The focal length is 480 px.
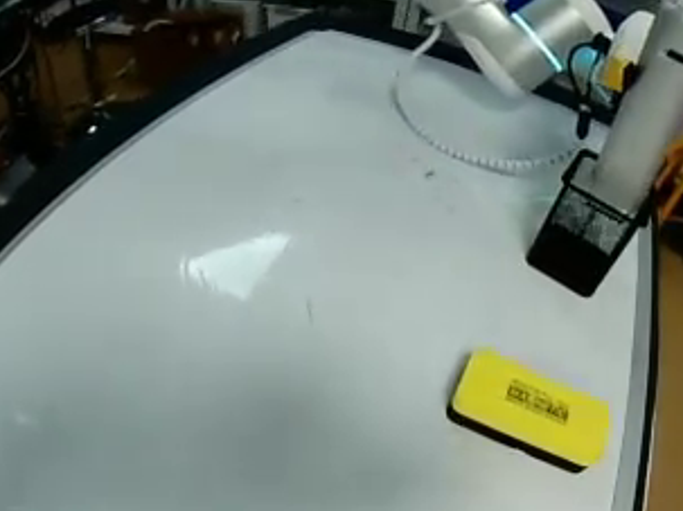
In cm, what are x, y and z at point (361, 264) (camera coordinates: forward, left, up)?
(39.6, -1.7, -0.7)

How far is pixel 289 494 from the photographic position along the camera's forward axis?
26.1cm

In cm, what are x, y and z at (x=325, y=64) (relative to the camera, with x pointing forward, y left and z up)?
(67.3, 3.4, 28.6)

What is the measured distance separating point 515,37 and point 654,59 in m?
0.250

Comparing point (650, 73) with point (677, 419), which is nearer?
point (650, 73)

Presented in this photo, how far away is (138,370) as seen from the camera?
31.5cm

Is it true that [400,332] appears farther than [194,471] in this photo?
Yes

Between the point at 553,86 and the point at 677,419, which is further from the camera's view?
the point at 677,419

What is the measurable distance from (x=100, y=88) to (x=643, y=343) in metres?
2.287

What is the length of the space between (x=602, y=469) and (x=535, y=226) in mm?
255

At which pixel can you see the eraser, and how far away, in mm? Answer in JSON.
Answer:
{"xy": [530, 408], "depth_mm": 283}

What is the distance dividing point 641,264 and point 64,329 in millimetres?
549

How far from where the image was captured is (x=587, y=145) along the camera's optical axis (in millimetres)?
592

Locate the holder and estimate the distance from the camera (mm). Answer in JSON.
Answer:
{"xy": [587, 230], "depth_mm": 362}

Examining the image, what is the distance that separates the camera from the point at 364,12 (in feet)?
6.892

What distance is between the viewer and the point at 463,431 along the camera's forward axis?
29.4 centimetres

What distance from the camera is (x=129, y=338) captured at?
0.333 m

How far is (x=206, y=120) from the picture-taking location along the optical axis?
545mm

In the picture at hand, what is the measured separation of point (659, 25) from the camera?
237 mm
